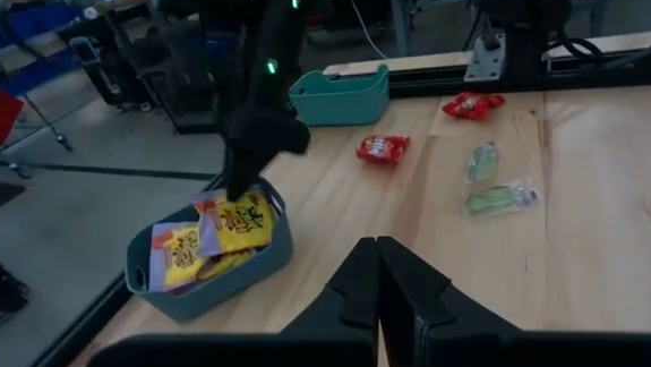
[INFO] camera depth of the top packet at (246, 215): 36.1 centimeters
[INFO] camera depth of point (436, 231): 35.1 centimeters
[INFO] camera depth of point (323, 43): 357.2 centimeters
